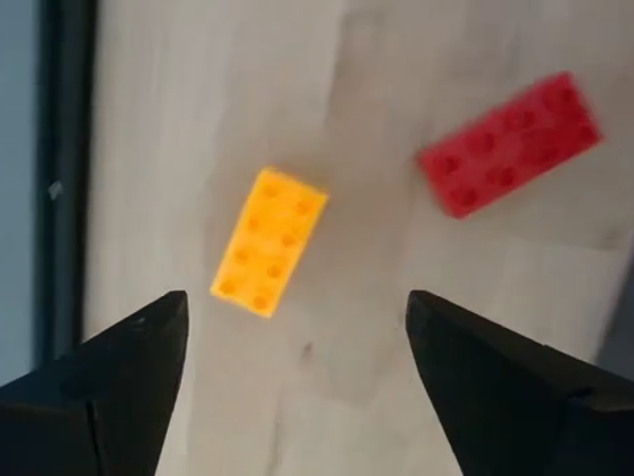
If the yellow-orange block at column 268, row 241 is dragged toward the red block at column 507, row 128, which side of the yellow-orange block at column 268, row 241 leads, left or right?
right
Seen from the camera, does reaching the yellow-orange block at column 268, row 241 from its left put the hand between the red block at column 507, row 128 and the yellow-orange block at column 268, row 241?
no
